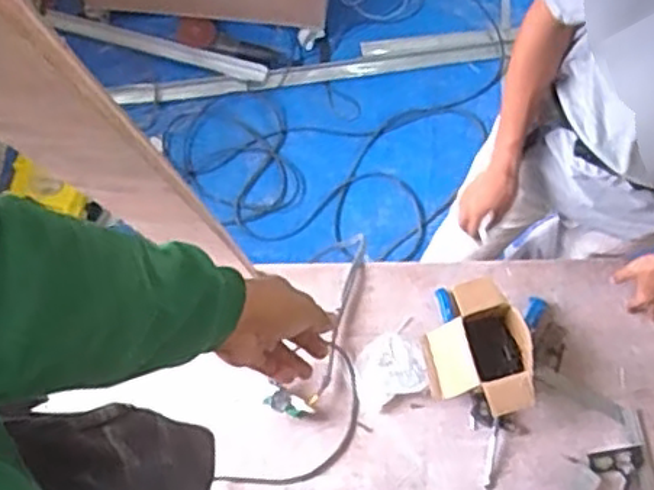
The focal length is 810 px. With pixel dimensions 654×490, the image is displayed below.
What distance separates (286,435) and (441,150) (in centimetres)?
106.4

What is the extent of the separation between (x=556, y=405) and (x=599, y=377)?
0.092 metres

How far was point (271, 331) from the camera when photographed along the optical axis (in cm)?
64.9

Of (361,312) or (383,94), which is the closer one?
(361,312)

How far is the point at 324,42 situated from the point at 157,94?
48.1 centimetres

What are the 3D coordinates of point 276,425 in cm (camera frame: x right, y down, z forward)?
(-8.5, 30.2, 135.9)

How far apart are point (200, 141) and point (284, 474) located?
112.5 centimetres

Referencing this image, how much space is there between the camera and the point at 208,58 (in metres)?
2.230

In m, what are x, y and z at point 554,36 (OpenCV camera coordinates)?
(0.315, -0.288, 1.108)

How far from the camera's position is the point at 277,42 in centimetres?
221.5

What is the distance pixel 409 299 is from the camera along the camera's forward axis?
1.435 metres

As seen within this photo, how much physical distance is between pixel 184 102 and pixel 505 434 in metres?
1.332

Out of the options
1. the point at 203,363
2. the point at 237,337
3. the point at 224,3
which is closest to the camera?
the point at 237,337

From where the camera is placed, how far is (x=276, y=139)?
2238 millimetres

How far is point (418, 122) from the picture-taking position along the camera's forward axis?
7.211 feet

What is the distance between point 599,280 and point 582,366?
0.162 m

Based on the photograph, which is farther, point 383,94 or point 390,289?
point 383,94

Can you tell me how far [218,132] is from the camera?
7.326ft

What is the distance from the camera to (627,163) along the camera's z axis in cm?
115.1

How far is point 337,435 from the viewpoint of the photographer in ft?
4.482

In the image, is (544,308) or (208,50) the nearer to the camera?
(544,308)

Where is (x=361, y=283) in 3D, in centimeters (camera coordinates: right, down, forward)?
(6.2, 6.8, 143.7)

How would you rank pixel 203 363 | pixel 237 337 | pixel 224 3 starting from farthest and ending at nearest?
pixel 224 3 → pixel 203 363 → pixel 237 337
